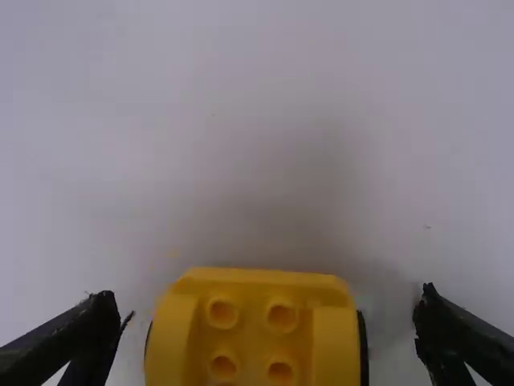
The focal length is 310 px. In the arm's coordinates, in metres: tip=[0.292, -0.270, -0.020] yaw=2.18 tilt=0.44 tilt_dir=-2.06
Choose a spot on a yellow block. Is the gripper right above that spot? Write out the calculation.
Yellow block: at (253, 333)
Spot straight below the gripper: (265, 309)
Offset right in the image ≈ -0.001 m
Offset up in the image ≈ -0.004 m
Image right, in the arm's axes = (cos(yaw), sin(yaw)) = (cos(2.18), sin(2.18)) = (-0.572, 0.820)
Image up, in the arm's axes = (-sin(yaw), cos(yaw)) = (-0.820, -0.572)
Move = offset right * image right + offset up * image up = -0.001 * (-0.572, 0.820) + (-0.004) * (-0.820, -0.572) = (0.004, 0.001) m
Target = tip + move = (0.292, -0.270) + (0.004, 0.001) = (0.296, -0.269) m
Distance to move = sqrt(0.004^2 + 0.001^2) = 0.004 m
Lined up (within 0.02 m)? 0.004 < 0.02, so yes
